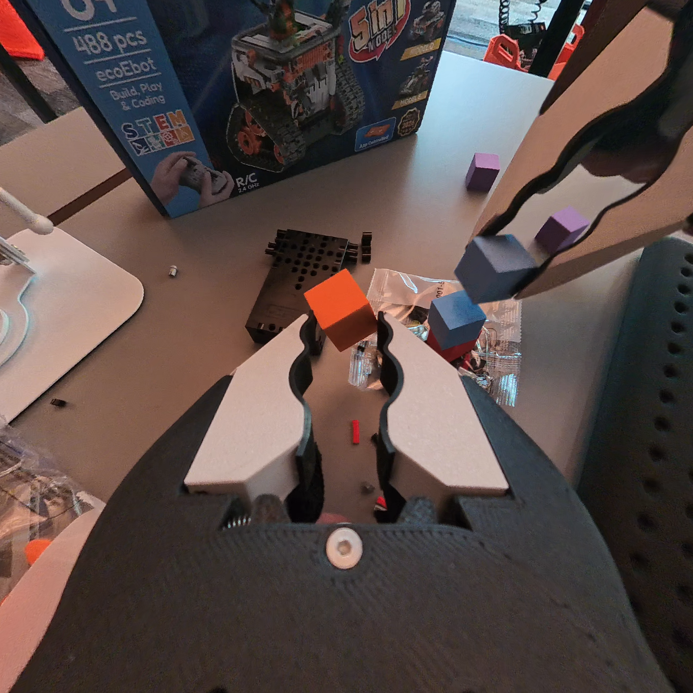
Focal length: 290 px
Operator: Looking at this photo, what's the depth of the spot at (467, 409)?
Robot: The camera is 3.2 inches from the spot at (467, 409).
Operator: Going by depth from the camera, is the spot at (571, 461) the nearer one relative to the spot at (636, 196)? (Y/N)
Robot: N
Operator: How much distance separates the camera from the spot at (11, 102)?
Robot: Roughly 69.6 inches from the viewpoint.
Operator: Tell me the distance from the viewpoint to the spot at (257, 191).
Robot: Somewhere near 12.5 inches.
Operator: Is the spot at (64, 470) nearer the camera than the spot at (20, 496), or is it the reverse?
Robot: The spot at (20, 496) is closest.
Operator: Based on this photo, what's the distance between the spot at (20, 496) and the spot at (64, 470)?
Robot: I'd say 1.2 inches.
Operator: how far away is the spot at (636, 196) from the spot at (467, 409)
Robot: The distance is about 4.8 inches.
